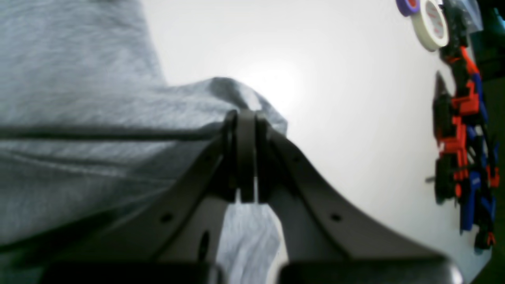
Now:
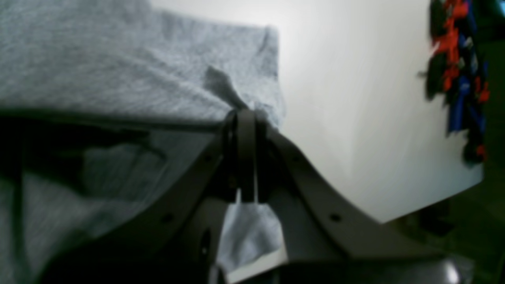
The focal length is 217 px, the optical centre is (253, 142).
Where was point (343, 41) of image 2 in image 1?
[346, 180]
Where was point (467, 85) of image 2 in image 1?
[477, 179]
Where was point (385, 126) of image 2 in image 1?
hidden
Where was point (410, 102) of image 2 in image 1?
[420, 213]
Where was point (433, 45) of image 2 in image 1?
[438, 145]
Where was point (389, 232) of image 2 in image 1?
on the gripper
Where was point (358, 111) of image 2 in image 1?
hidden
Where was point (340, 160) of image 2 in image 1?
out of view
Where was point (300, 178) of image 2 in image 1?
on the gripper
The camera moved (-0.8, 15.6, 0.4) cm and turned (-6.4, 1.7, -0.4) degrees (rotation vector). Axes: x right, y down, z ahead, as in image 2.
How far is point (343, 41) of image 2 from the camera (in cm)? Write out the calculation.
Same point in image 1: (346, 180)
Lens distortion: small
With the camera's turn undone = (346, 180) rotated by (6.4, -1.7, 0.4) degrees = (337, 156)
Shift in y = 156 - 41 = 115 px
Pixels from centre = 156 - 142 = 14 px
Depth = (focal length * move down - pixels from centre * move ahead) / shift = (217 * 15.6 - 14 * 0.4) / 115 = (3385.2 - 5.6) / 115 = 3379.6 / 115 = 29.4 cm
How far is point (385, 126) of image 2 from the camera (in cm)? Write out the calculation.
Same point in image 1: hidden, so can't triangulate
Depth by eye ~ 34.7 cm
